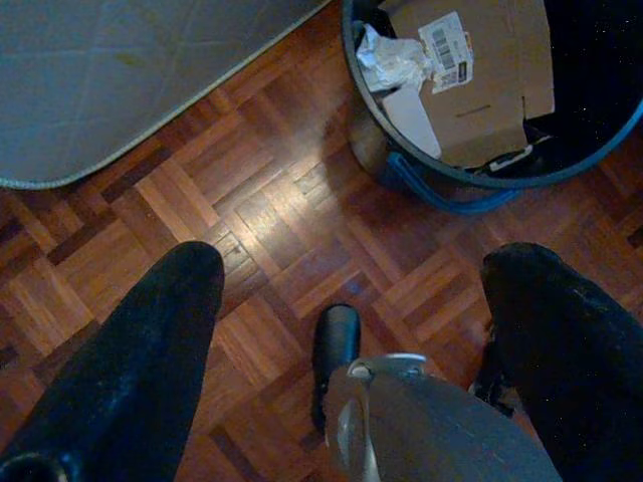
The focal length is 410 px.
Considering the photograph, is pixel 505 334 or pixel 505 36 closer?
pixel 505 334

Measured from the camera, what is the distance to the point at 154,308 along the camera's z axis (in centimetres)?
6.9

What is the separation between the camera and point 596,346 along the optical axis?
0.064 m

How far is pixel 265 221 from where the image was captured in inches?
24.86

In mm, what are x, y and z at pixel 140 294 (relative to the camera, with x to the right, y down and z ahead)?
(-33, 9, 72)

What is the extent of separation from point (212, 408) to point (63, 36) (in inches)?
19.97

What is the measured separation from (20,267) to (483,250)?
2.333ft

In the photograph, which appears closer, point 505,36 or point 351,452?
point 351,452

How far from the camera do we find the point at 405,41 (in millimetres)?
485

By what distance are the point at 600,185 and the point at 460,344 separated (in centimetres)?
34.8

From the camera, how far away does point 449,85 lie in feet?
1.615

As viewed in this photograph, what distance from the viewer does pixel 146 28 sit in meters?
0.446

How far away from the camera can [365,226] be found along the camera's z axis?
63.9cm

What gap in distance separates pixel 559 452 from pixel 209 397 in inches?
24.09

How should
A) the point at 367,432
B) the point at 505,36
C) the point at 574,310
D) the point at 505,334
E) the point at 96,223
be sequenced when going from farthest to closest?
the point at 96,223 > the point at 505,36 > the point at 367,432 > the point at 505,334 > the point at 574,310

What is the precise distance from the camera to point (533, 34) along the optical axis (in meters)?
0.439

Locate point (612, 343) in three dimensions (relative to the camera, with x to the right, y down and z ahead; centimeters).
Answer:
(4.5, 1.6, 6.3)

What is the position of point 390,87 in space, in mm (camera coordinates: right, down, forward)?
(78, -191, 496)

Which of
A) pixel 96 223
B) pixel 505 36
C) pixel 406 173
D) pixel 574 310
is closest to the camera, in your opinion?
pixel 574 310

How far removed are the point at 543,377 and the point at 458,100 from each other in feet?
1.512

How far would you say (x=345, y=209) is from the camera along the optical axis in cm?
63.9

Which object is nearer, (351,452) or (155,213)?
(351,452)

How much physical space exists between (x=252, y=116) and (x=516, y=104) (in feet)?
1.245
